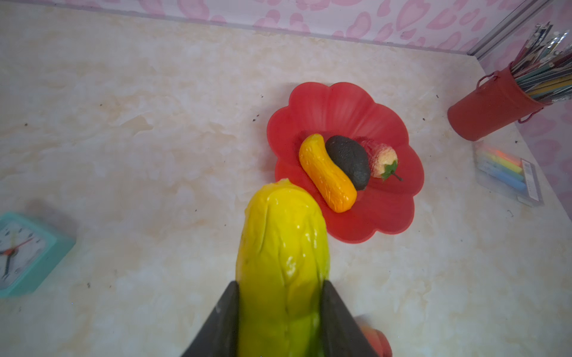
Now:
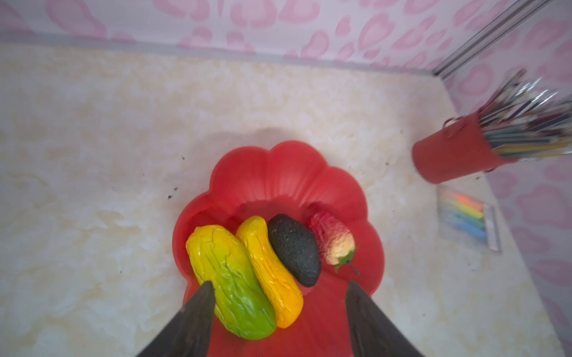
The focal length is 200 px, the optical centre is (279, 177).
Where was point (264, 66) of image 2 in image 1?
[318, 40]
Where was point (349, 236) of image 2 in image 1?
[393, 150]
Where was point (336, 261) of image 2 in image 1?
[382, 170]
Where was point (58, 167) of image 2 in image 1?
[185, 93]
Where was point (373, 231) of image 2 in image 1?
[413, 153]
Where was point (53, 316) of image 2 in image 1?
[186, 179]
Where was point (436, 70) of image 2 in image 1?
[471, 51]
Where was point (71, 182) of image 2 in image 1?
[193, 103]
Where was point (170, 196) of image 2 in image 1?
[254, 120]
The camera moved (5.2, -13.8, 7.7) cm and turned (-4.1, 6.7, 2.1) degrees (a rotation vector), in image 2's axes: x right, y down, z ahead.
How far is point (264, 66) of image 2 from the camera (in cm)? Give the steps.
Same point in image 1: (318, 40)
Lens distortion: small, but non-square pixels can throw off triangulation
Depth ≈ 36.2 cm
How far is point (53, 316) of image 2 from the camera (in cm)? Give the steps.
Same point in image 1: (186, 179)
Lens distortion: small, but non-square pixels can throw off triangulation
Depth ≈ 19.4 cm
